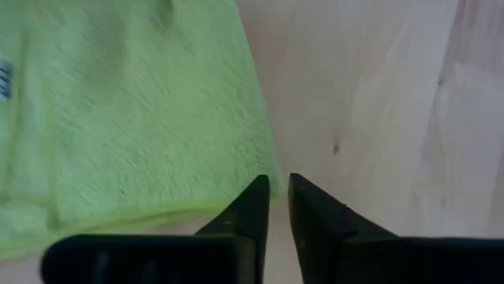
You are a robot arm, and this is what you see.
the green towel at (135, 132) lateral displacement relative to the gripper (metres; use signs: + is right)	-0.07
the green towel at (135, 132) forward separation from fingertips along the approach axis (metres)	0.04
